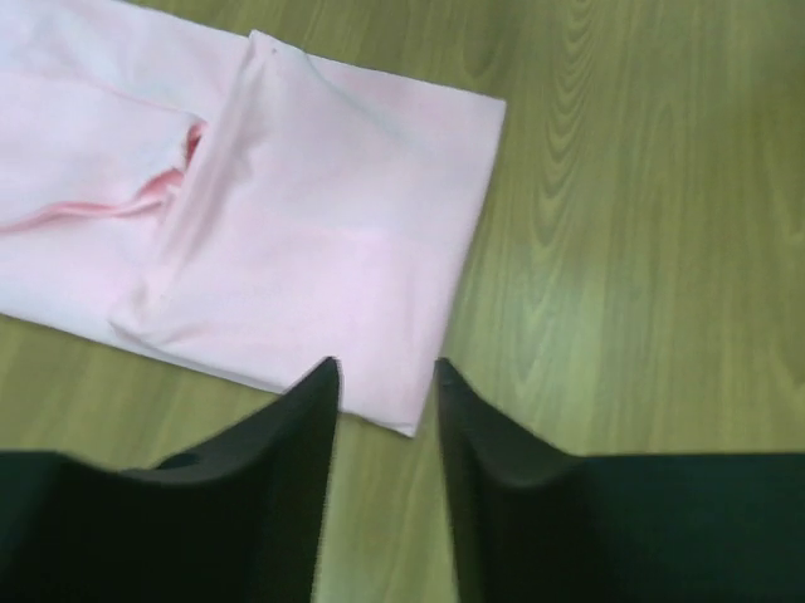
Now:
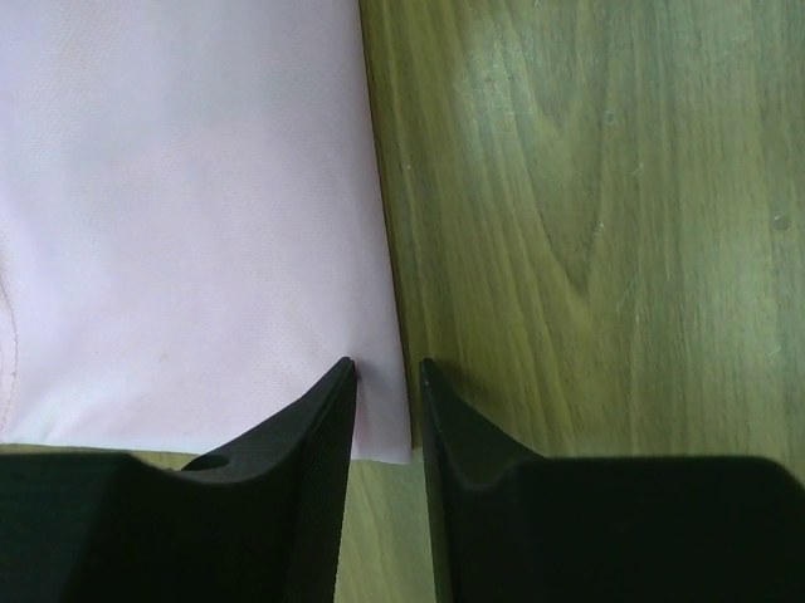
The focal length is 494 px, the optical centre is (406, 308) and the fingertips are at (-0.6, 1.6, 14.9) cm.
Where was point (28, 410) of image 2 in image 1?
[164, 321]
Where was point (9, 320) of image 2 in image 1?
[179, 264]
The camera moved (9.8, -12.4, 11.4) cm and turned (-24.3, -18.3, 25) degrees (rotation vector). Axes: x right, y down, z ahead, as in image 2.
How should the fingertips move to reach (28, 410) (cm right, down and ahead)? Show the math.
In image 1: (164, 321)
Lens distortion: small
Without the rotation = (164, 321) rotated by (24.3, 18.3, -25) degrees = (312, 182)
Disparity in x = 312 - 28 = 284 px
Pixels from centre = 312 - 406 = -94 px
Depth = (focal length * move right - pixels from centre * move ahead) / disparity = (494 * 9.8 - (-94) * 11.4) / 284 = (4841.2 - (-1071.6)) / 284 = 5912.8 / 284 = 20.8 cm
Right of the camera ≈ -16.1 cm
Down from the camera ≈ 4.3 cm
From the fingertips = (right, down, depth) - fingertips = (-16.1, 4.3, 20.8) - (-0.6, 1.6, 14.9) = (-15.5, 2.7, 5.9) cm
Between the fingers? no
